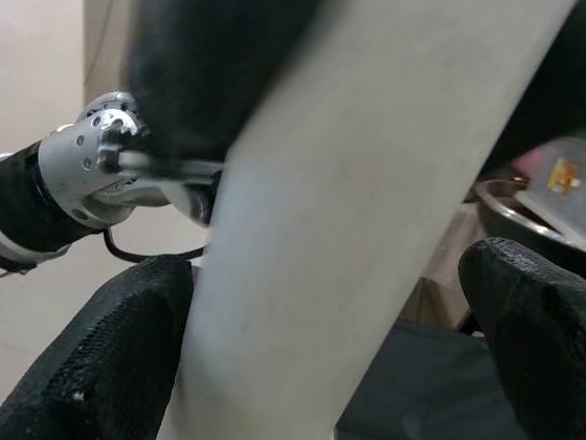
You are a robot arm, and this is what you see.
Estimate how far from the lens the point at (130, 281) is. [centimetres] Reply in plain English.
In this image, the depth of the point at (130, 281) is roughly 8 centimetres.

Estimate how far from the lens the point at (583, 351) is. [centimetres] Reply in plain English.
In this image, the depth of the point at (583, 351) is roughly 6 centimetres.

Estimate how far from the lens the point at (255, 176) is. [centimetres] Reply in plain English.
In this image, the depth of the point at (255, 176) is roughly 7 centimetres.

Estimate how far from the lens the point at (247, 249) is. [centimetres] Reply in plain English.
In this image, the depth of the point at (247, 249) is roughly 7 centimetres.

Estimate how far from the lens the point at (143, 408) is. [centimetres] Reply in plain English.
In this image, the depth of the point at (143, 408) is roughly 7 centimetres.

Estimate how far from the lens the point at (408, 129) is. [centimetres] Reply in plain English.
In this image, the depth of the point at (408, 129) is roughly 6 centimetres.

